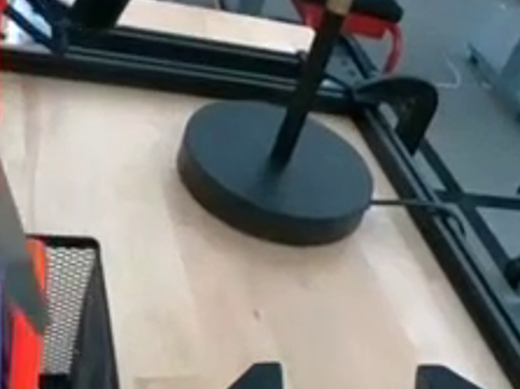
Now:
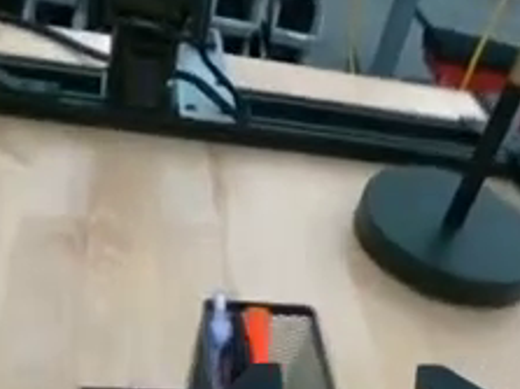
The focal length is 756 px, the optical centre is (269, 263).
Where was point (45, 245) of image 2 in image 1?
out of view
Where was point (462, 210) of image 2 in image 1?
[288, 146]
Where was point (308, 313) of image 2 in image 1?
[93, 245]
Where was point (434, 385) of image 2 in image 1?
on the gripper
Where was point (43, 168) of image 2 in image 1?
out of view
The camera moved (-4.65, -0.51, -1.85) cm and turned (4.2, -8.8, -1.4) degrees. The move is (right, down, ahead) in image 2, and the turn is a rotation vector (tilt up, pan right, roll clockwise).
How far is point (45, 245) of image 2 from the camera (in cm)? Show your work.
Match in image 1: out of view, so can't triangulate
Depth by eye ≈ 49.3 cm
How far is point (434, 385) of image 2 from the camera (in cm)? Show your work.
Match in image 1: it moves with the camera, so can't triangulate
Depth by eye ≈ 9.7 cm
